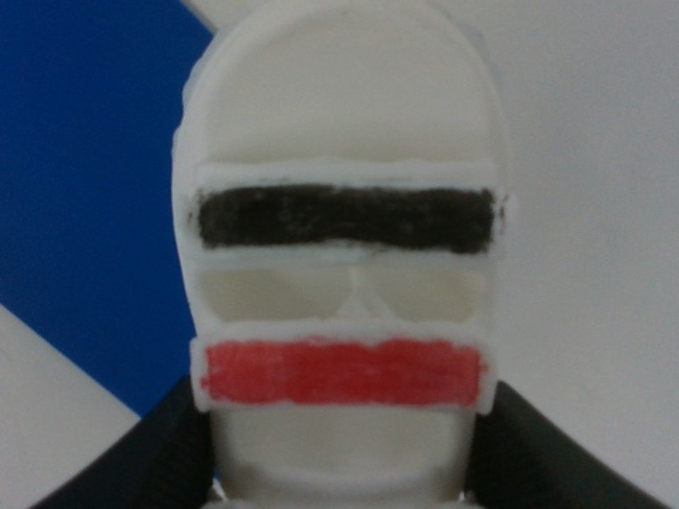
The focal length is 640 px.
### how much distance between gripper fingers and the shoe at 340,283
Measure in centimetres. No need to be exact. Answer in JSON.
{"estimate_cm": 4}

